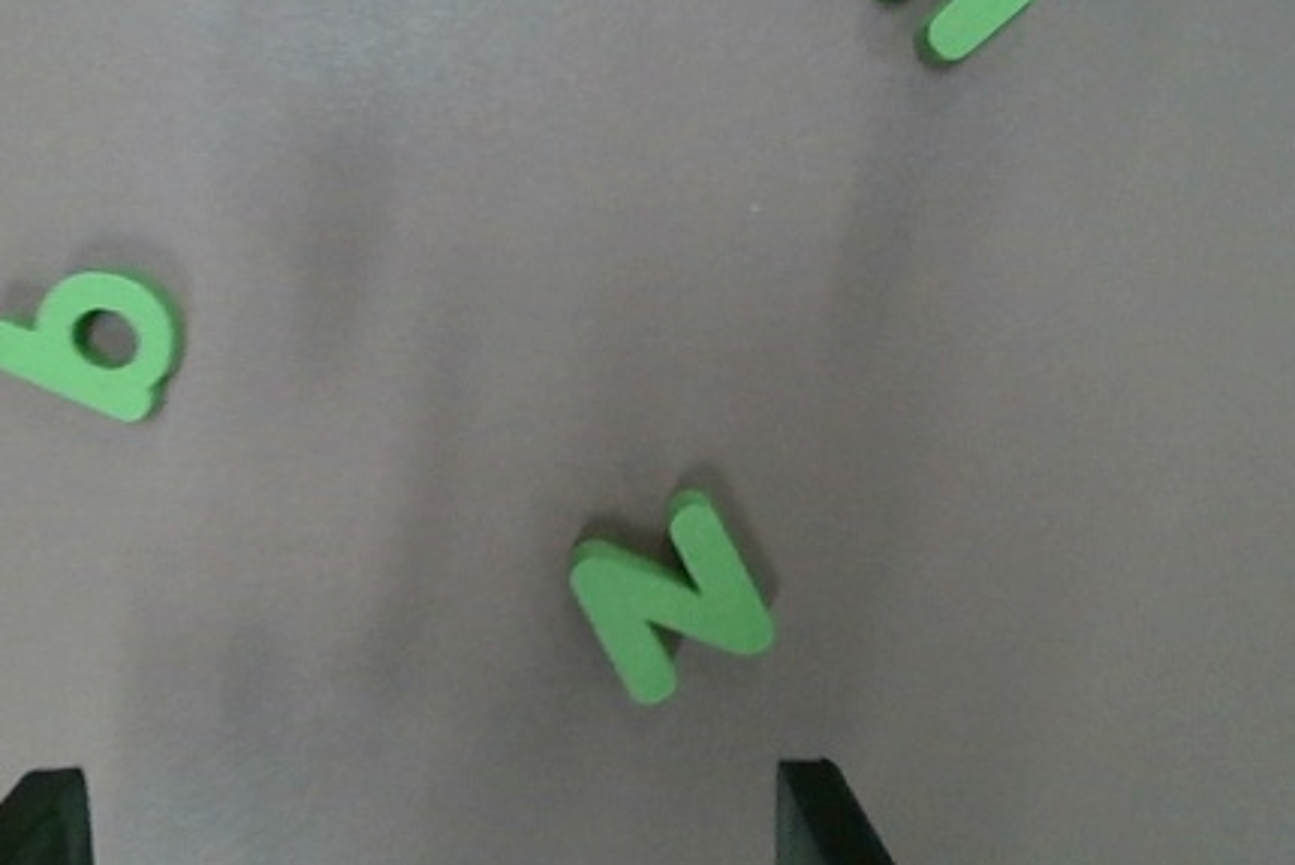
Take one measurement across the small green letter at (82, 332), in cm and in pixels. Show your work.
Real size ≈ 2.4 cm
Edges: (57, 394), (108, 272)
Apparent size = √((108 - 57)² + (394 - 272)²) = 132 px
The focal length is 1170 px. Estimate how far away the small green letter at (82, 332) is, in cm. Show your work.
Distance from the camera = focal length · real size / apparent size = 1170 · 2.4 / 132 = 21.3 cm
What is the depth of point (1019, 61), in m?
0.20
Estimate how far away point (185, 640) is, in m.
0.22
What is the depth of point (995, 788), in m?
0.23
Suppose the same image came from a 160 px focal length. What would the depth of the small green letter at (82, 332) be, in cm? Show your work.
Distance from the camera = focal length · real size / apparent size = 160 · 2.4 / 132 = 2.9 cm
